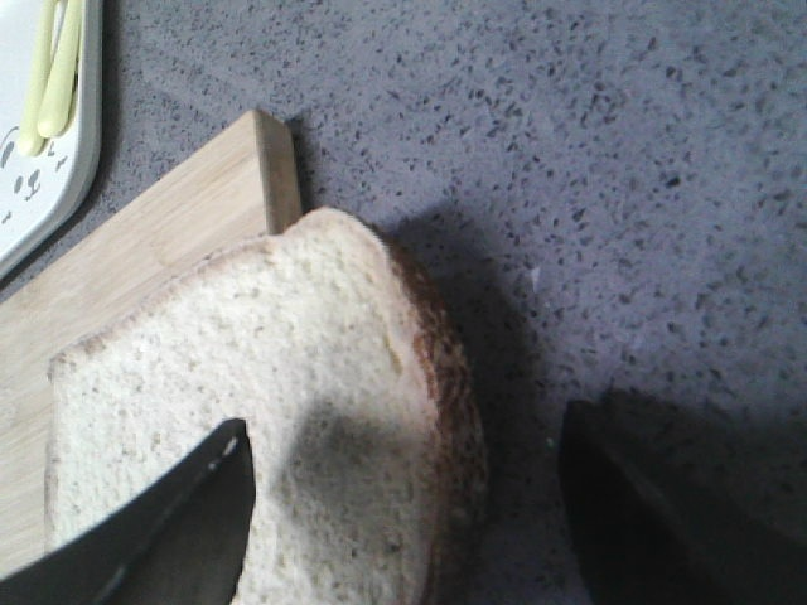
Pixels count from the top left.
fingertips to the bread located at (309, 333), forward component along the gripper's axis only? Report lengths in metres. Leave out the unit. 0.028
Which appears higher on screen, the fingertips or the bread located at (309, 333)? the bread located at (309, 333)
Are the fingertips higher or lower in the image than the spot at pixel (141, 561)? higher
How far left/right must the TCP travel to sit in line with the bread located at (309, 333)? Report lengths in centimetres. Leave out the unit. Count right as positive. -2.3
